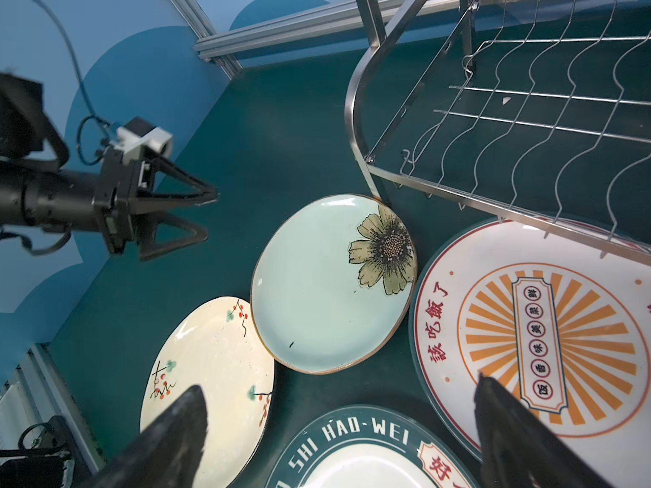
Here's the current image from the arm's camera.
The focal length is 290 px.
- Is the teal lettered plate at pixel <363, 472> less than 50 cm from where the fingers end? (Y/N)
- Y
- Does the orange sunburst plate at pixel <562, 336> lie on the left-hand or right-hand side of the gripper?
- right
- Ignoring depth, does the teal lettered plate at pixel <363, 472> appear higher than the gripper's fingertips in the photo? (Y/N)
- N
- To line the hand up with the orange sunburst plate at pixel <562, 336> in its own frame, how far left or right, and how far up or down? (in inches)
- right by 7.3 in, down by 3.3 in
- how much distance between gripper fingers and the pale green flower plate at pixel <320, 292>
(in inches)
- 9.6 in
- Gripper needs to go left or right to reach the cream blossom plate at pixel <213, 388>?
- left
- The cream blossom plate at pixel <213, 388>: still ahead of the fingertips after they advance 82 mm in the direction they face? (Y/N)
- Y
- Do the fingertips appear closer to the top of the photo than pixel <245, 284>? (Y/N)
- N
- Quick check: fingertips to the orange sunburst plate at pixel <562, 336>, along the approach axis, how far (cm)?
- 10.5 cm
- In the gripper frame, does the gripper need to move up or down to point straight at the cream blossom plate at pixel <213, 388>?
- down
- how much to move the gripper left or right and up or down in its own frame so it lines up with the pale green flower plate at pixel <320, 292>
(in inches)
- left by 0.4 in, down by 4.8 in
